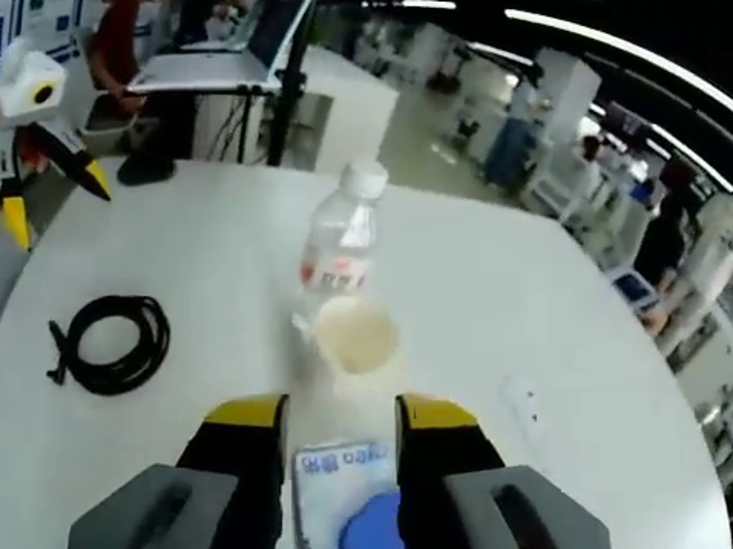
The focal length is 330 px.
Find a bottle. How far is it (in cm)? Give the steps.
Position in the image: (338, 255)
Edge pixels: (311, 226), (377, 243)
Size in pixels = √((377 - 311)² + (243 - 226)²) = 68 px
True size ≈ 5.4 cm
Distance from the camera = focal length · true size / size in pixels = 330 · 5.4 / 68 = 26.2 cm
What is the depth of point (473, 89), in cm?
457.2
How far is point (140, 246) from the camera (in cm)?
34.6
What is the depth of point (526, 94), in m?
2.75
